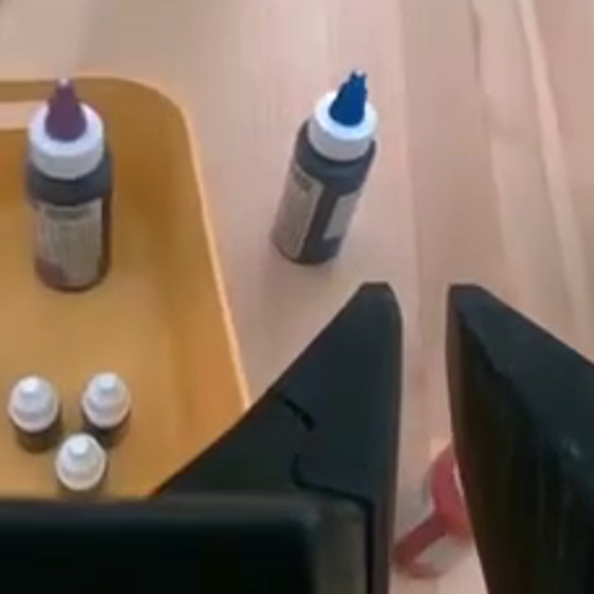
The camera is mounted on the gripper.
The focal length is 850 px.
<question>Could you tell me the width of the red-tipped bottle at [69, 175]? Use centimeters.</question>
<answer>about 3.1 centimeters</answer>
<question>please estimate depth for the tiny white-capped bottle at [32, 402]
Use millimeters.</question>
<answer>about 314 millimeters</answer>
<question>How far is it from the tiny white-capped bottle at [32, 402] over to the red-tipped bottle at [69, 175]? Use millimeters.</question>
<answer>about 85 millimeters</answer>
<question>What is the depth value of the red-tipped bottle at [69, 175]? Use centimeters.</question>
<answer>about 32.1 centimeters</answer>
